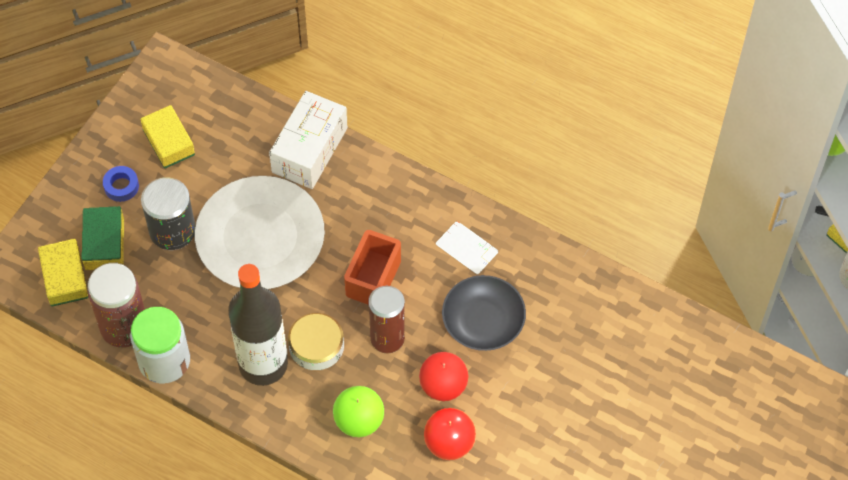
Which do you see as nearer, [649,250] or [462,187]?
[462,187]

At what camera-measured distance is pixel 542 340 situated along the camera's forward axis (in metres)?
3.036

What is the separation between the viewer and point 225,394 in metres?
2.990

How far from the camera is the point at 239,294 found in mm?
2812

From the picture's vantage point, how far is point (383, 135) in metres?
4.254

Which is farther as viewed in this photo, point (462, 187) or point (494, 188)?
point (494, 188)

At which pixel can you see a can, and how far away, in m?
(316, 341), 2.994 m

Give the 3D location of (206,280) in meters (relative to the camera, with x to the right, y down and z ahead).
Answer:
(-0.341, 0.064, 3.082)

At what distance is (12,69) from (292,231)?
1106 mm

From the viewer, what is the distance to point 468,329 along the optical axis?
119.67 inches

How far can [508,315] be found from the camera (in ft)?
10.004

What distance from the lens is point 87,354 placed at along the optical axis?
303.5 cm

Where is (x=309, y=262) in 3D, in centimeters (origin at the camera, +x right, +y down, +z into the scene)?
(-17.9, 3.5, 308.0)

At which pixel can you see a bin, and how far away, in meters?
[372, 265], 3.093 meters

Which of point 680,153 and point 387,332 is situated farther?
point 680,153

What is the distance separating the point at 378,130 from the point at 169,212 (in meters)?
1.294

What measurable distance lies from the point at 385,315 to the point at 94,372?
49.16 inches

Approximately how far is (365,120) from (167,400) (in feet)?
4.550

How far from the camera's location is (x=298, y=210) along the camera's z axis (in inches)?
123.27
